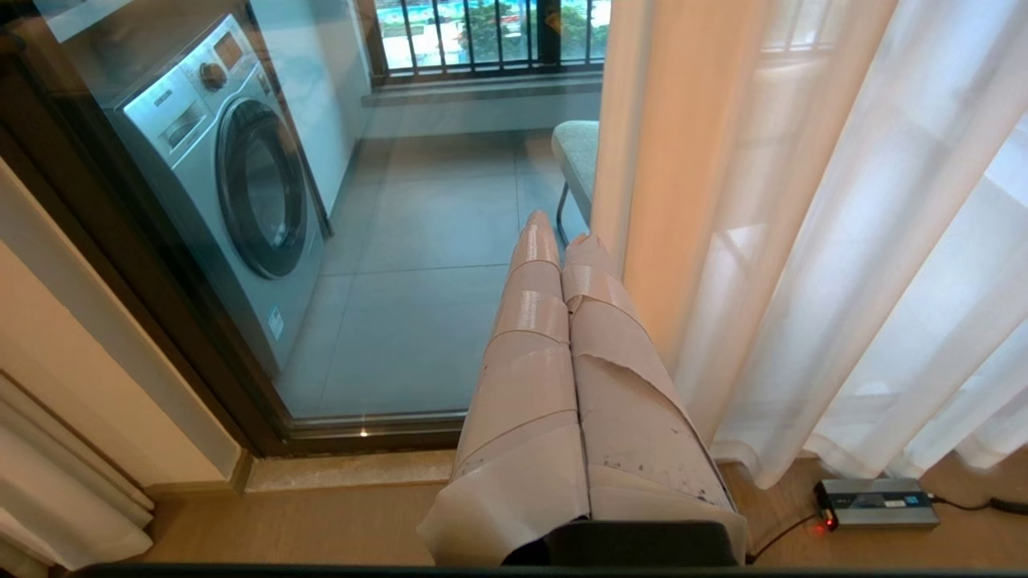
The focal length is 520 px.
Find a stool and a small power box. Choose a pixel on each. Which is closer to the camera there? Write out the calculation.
Stool: pixel (577, 152), depth ~ 77.4 cm
Small power box: pixel (875, 502), depth ~ 116.7 cm
Depths: 77.4 < 116.7
Answer: stool
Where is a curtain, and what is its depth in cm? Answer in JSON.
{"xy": [723, 201], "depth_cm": 66.0}
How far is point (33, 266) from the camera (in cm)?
76.2
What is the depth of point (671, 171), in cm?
55.8
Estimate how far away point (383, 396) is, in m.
1.251
